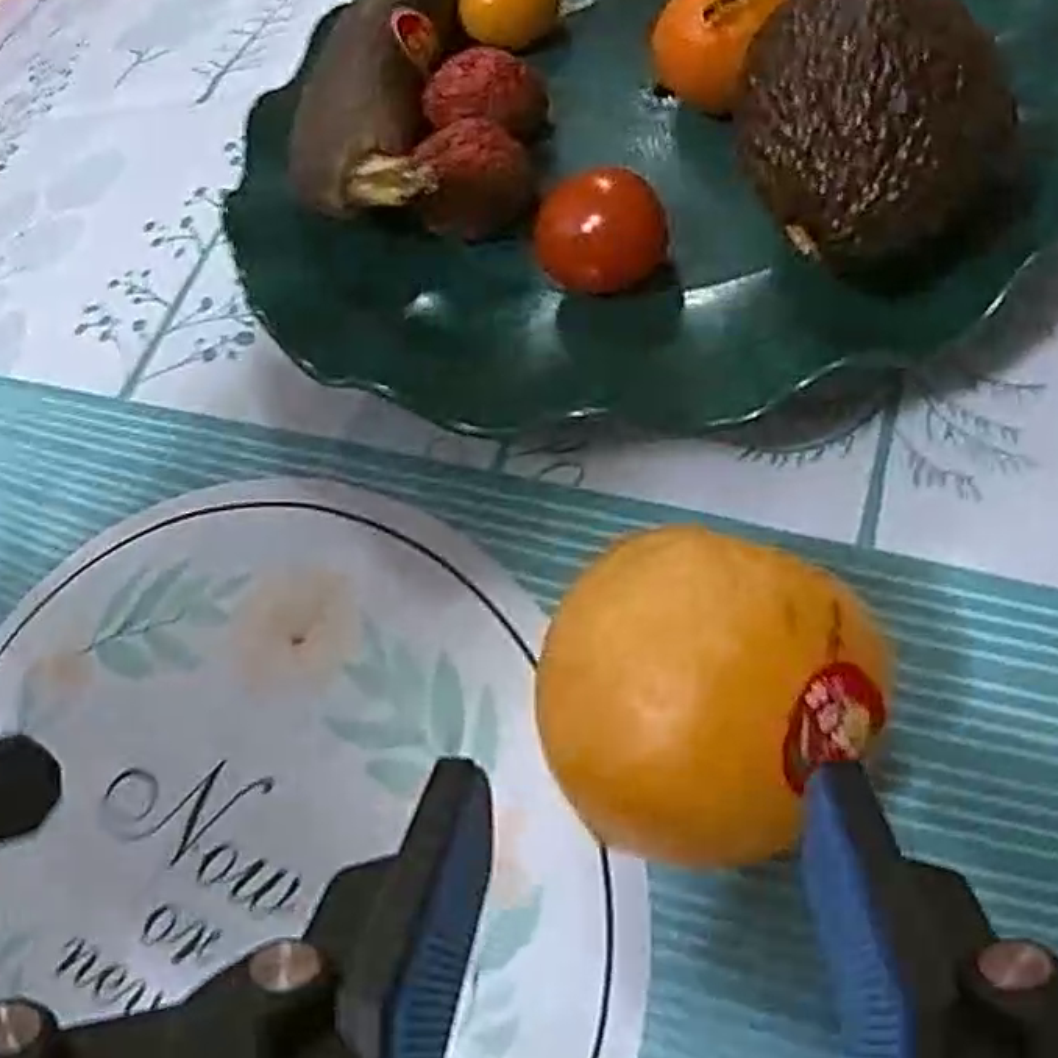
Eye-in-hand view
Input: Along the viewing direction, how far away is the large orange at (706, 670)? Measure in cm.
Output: 12.6 cm.
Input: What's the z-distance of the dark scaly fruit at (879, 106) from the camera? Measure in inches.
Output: 6.4 in.
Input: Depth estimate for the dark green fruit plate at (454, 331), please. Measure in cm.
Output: 21.6 cm.
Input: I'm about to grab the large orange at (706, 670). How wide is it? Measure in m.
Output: 0.049 m.
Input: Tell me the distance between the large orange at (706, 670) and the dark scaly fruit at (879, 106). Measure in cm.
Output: 11.0 cm.
